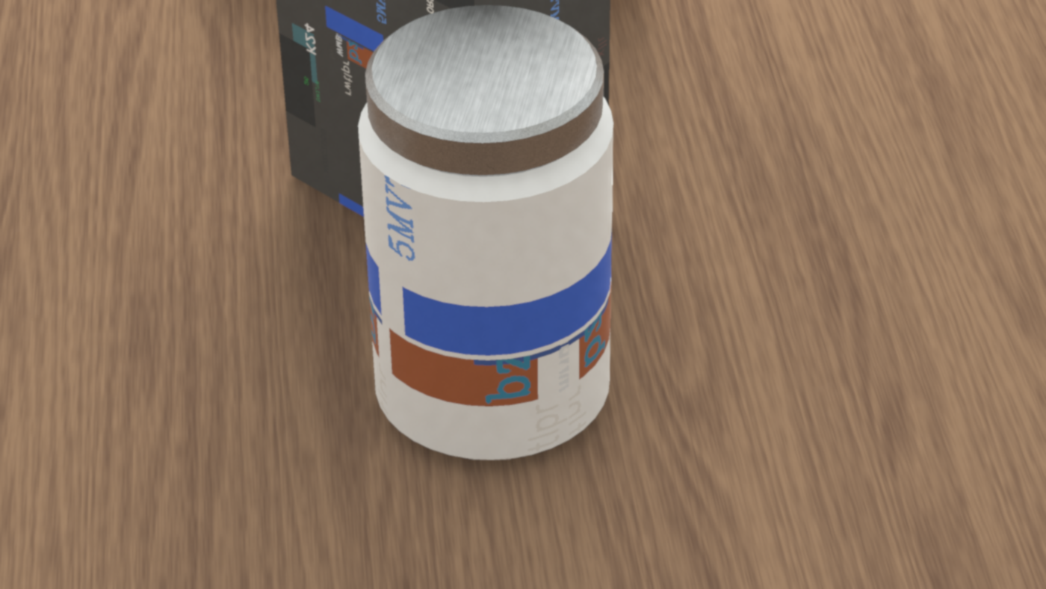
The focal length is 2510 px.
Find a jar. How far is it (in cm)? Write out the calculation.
Pixel: (488, 230)
Edges: (365, 232), (611, 232)
Span in pixels = 611 − 365 = 246 px
Real span ≈ 7.1 cm
Depth = focal length × real span / span in pixels = 2510 × 7.1 / 246 = 72.4 cm
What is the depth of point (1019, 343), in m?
0.80
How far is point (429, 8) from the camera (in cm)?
77.4
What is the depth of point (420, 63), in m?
0.71
